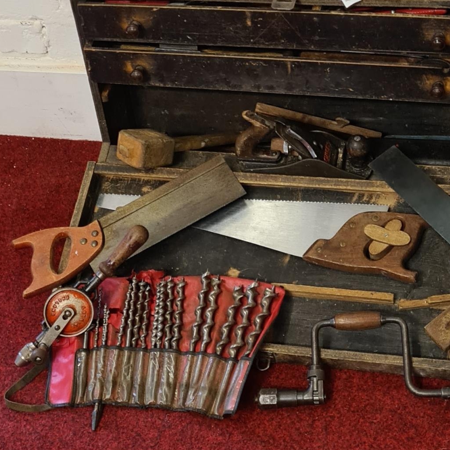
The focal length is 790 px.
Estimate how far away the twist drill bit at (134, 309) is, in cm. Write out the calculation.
Edges: (139, 280), (131, 345)
True span ~ 18.0 cm
Span in the image = sqrt((139 - 131)**2 + (345 - 280)**2) = 65 px
Distance = focal length * true span / span in the image = 790 * 18.0 / 65 = 218.8 cm
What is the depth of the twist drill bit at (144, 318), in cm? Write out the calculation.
Edges: (147, 282), (142, 348)
True span ~ 18.1 cm
Span in the image = sqrt((147 - 142)**2 + (348 - 282)**2) = 66 px
Distance = focal length * true span / span in the image = 790 * 18.1 / 66 = 216.7 cm
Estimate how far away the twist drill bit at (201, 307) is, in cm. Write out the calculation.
Edges: (207, 271), (192, 352)
True span ~ 22.2 cm
Span in the image = sqrt((207 - 192)**2 + (352 - 271)**2) = 82 px
Distance = focal length * true span / span in the image = 790 * 22.2 / 82 = 213.9 cm
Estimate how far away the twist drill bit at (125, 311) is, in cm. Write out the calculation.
Edges: (134, 277), (119, 346)
True span ~ 19.2 cm
Span in the image = sqrt((134 - 119)**2 + (346 - 277)**2) = 71 px
Distance = focal length * true span / span in the image = 790 * 19.2 / 71 = 213.6 cm
